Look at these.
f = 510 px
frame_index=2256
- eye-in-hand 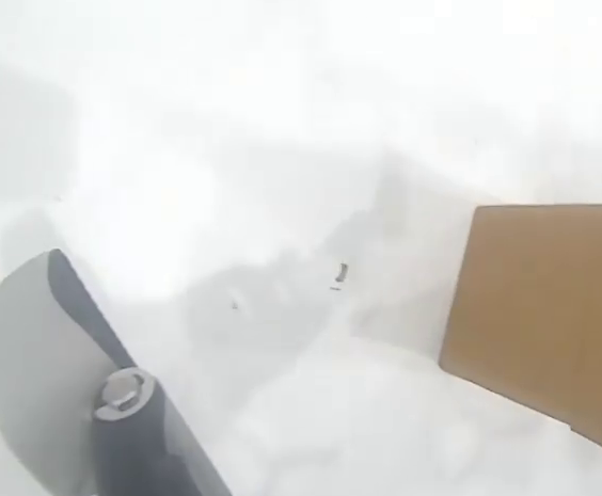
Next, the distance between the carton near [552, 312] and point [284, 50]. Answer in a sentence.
The distance is about 0.138 m.
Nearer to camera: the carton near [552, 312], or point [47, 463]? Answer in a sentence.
Point [47, 463] is the nearer one.
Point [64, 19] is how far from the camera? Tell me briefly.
0.173 m or so.
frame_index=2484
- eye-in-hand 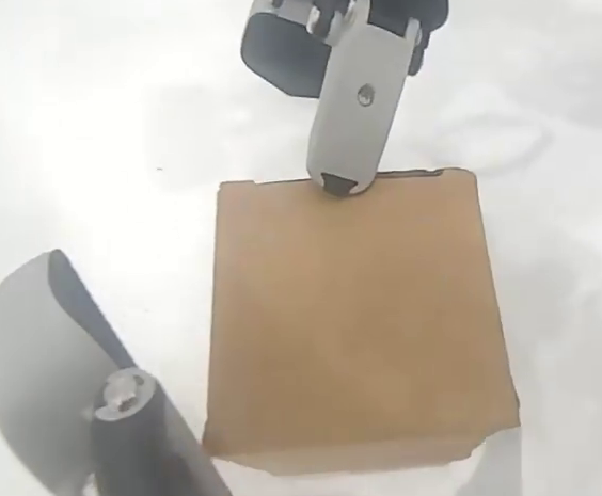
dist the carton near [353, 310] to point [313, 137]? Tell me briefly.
Somewhere around 0.052 m.
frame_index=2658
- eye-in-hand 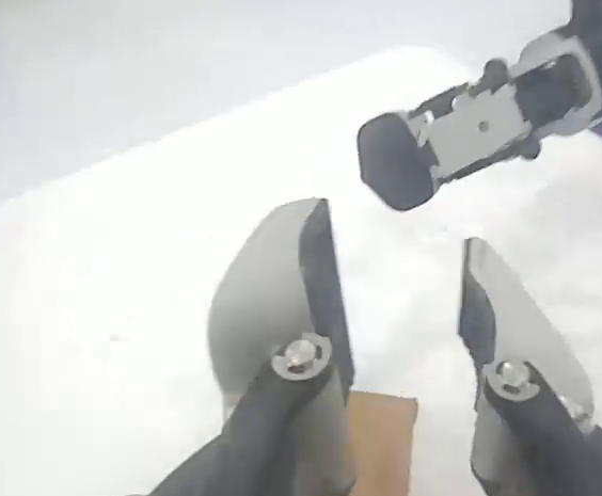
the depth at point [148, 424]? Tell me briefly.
Looks like 0.320 m.
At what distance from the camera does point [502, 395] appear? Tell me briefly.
0.082 m from the camera.
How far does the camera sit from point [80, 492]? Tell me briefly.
Looks like 0.297 m.
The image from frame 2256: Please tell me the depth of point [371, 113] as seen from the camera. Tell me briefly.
About 0.210 m.
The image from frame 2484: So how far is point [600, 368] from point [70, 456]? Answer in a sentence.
That's roughly 0.202 m.
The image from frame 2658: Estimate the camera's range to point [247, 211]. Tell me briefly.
Estimated at 0.439 m.
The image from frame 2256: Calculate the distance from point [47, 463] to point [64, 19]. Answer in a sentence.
It comes to 0.142 m.
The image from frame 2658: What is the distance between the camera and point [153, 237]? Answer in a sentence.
Point [153, 237] sits about 0.425 m away.
